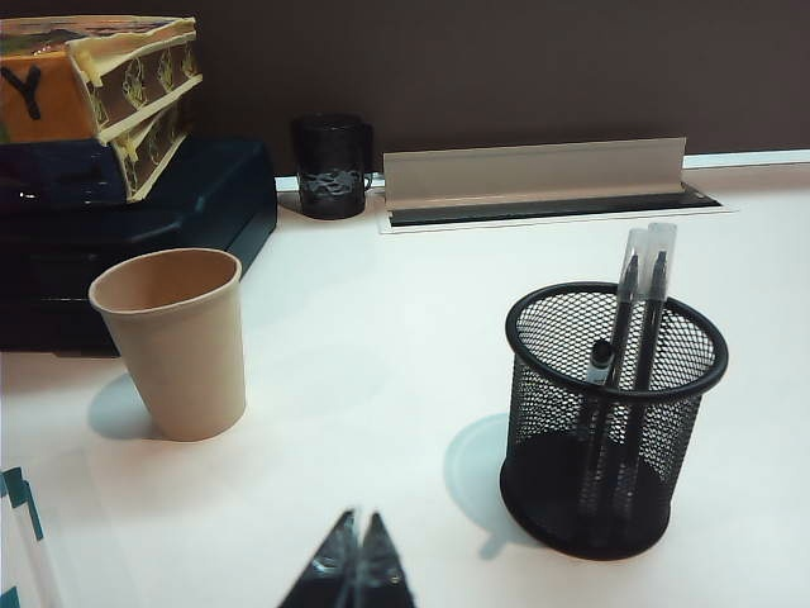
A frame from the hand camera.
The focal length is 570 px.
Are the gripper fingertips closer than 0.09 m to the pen container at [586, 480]? (yes/no)

No.

Would the plain beige cup remain out ahead of the end effector after it moves 0.1 m forward? (yes/no)

Yes.

Please say if the plain beige cup is on the left or right of the tool.

Left, that's it.

